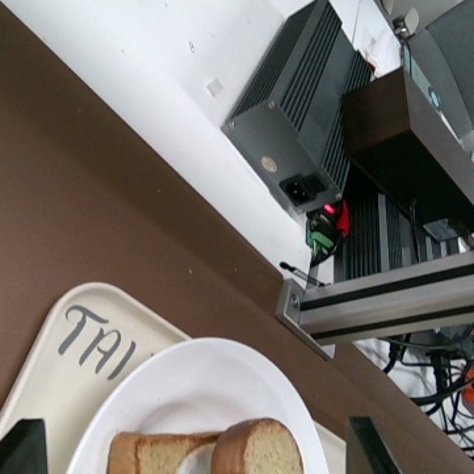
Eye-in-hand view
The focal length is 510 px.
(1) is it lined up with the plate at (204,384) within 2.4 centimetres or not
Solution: no
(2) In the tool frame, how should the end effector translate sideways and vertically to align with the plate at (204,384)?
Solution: left: 0.6 centimetres, then down: 4.6 centimetres
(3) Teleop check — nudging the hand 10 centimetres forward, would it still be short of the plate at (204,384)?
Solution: yes
